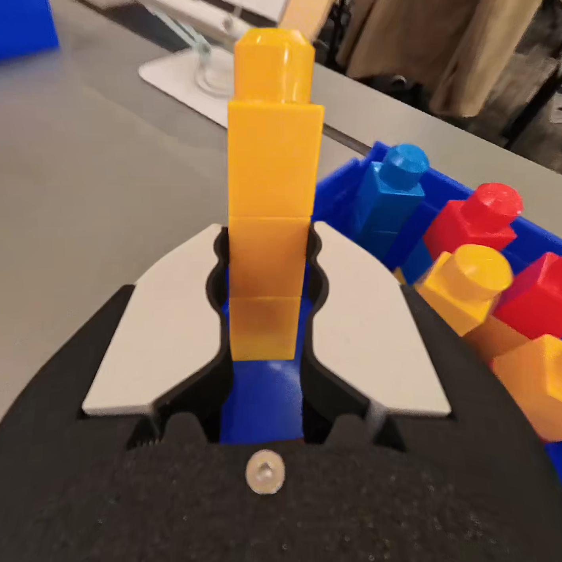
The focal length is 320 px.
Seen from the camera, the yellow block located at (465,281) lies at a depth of 15.6 centimeters.
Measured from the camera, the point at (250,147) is 10.3 centimeters away.
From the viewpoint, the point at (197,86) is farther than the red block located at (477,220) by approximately 24.9 centimeters.
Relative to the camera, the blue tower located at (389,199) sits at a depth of 20.9 centimeters.
